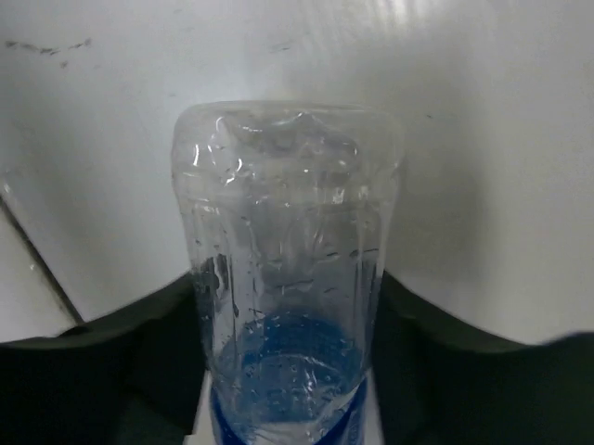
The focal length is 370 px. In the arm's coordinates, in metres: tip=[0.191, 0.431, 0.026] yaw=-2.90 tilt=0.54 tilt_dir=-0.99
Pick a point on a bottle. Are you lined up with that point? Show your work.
Bottle: pixel (289, 204)
Where the gripper would land: (296, 256)
Offset right in the image ≈ 0.001 m
Offset up in the image ≈ 0.030 m
Image right, in the arm's axes = (cos(yaw), sin(yaw)) = (cos(-2.90), sin(-2.90)) = (-0.971, -0.239)
Image up, in the arm's axes = (-sin(yaw), cos(yaw)) = (0.239, -0.971)
Move = offset right × image right + offset up × image up = 0.001 × (-0.971, -0.239) + 0.030 × (0.239, -0.971) = (0.006, -0.029) m
Target = tip + move = (0.191, 0.431) + (0.006, -0.029) = (0.197, 0.402) m
Distance to move = √(0.006² + (-0.029)²) = 0.030 m
Lined up (within 0.02 m)? 0.030 ≥ 0.02, so no
